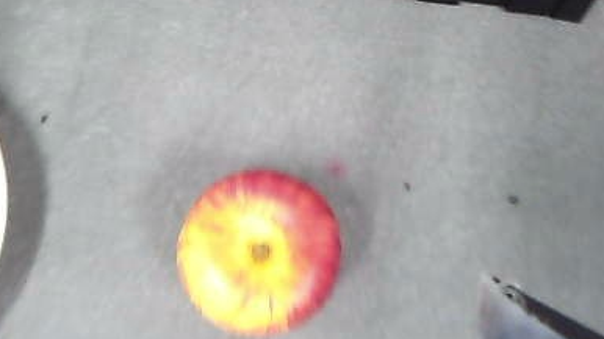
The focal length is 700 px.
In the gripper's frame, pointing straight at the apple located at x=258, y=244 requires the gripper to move down.
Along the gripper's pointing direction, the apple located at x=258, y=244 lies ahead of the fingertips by 5.7 in.
